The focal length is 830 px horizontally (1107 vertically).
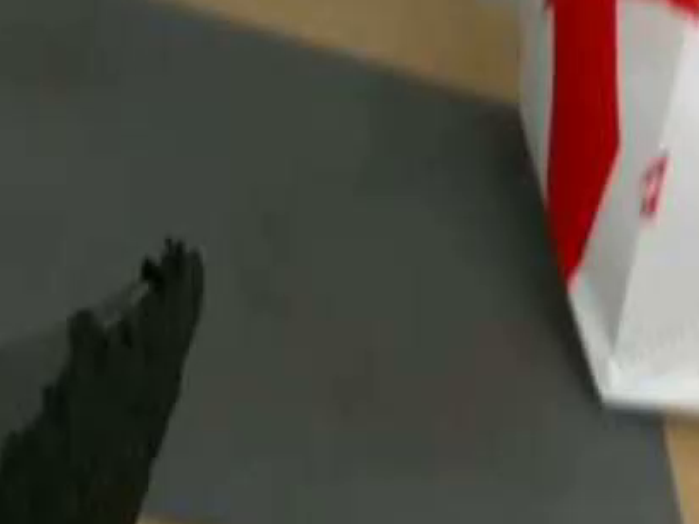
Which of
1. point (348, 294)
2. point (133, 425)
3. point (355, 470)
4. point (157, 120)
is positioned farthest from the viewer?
point (157, 120)

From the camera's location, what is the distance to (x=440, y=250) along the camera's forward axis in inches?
17.34

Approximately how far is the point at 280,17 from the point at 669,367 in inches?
16.09

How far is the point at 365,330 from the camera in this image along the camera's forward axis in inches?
14.89

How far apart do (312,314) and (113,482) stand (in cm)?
27.8

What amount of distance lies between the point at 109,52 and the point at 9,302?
224 mm

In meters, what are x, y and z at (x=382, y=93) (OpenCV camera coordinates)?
(0.025, -0.088, 0.581)

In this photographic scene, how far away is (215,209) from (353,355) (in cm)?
11.0

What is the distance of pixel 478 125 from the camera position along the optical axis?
22.36 inches

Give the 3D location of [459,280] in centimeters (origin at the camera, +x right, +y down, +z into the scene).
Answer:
(5.7, 0.7, 42.1)

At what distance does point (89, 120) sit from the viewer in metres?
0.480

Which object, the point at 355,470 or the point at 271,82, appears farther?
the point at 271,82

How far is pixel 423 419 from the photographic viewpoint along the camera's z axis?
34.0cm

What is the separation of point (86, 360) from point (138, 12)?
53.8 centimetres

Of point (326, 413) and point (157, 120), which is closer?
point (326, 413)

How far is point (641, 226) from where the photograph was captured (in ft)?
1.062

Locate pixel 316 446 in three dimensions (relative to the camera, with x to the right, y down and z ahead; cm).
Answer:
(-1.2, 5.3, 32.0)

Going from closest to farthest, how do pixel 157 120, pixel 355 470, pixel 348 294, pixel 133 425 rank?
1. pixel 133 425
2. pixel 355 470
3. pixel 348 294
4. pixel 157 120

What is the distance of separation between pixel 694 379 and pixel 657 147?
0.268ft

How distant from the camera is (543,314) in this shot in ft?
1.335

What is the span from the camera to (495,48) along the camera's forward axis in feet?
2.298

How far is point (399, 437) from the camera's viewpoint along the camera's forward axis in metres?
0.329

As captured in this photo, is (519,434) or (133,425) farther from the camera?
(519,434)
